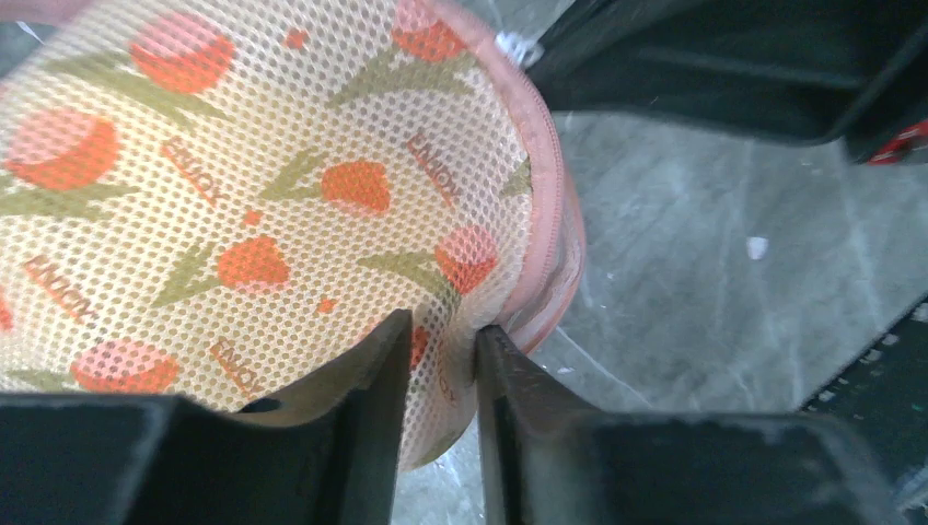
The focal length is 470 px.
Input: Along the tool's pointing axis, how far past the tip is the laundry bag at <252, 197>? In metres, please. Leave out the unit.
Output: 0.022
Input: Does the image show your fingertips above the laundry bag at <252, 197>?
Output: no
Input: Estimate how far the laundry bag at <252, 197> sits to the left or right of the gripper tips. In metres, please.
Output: left: 0.056
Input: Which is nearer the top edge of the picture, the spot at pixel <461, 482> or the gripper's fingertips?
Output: the gripper's fingertips
